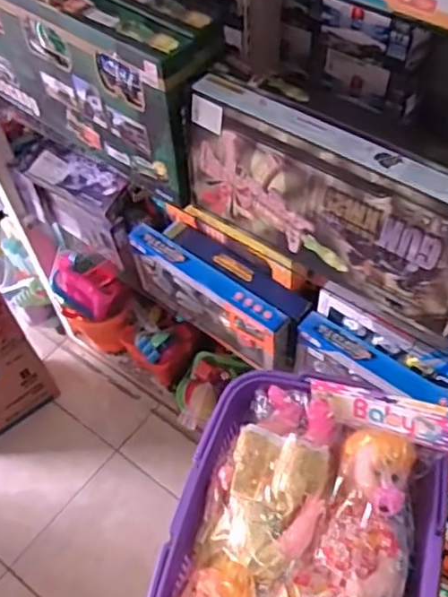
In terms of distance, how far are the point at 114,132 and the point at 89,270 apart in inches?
22.72

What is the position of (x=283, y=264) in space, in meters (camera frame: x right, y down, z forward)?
(0.101, -0.055, 0.989)

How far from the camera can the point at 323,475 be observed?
66.5 centimetres

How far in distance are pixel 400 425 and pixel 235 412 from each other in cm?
20.7

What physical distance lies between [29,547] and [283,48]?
127.7cm

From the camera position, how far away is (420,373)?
922 mm

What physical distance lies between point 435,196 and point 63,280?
3.418 ft

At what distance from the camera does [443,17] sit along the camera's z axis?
19.64 inches

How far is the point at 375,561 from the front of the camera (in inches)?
24.64

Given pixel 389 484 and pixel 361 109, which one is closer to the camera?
pixel 389 484

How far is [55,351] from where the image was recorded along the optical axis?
1.773 metres

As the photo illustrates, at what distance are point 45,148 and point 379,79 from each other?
0.690 meters

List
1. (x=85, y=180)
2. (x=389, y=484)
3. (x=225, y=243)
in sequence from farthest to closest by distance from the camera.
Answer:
(x=85, y=180), (x=225, y=243), (x=389, y=484)

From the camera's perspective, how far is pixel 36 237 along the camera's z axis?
4.673 ft

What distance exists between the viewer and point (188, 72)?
31.50 inches

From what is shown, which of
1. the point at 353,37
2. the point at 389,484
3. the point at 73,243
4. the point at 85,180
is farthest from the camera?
the point at 73,243

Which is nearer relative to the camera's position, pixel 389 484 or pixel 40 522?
pixel 389 484

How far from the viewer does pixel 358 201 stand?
0.724 meters

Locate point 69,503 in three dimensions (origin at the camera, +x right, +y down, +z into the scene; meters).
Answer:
(-0.405, 0.538, 1.511)

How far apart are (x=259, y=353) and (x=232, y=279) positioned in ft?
0.502

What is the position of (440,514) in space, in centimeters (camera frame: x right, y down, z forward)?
(24.6, 24.5, 64.2)

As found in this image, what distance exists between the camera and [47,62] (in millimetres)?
942

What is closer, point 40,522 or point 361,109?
point 361,109
